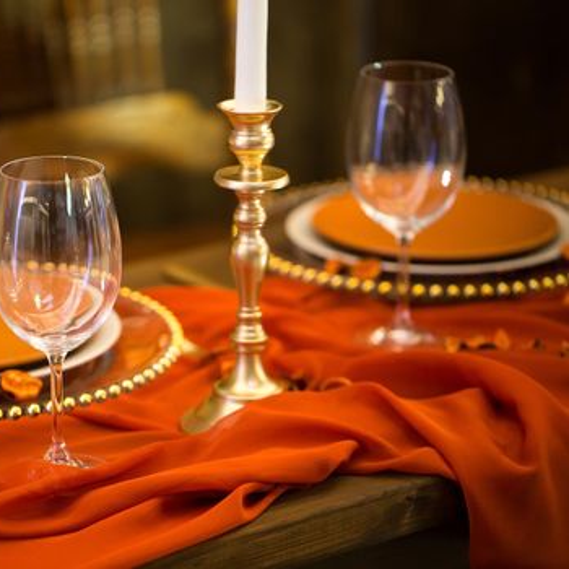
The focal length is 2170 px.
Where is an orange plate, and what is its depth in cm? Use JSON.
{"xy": [449, 233], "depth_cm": 188.0}
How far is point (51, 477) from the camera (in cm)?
147.7
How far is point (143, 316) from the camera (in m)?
1.73
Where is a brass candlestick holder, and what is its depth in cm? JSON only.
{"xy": [246, 264], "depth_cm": 160.8}
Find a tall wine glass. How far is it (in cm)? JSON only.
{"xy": [54, 264], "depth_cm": 146.7}
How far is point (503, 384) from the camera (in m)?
1.60
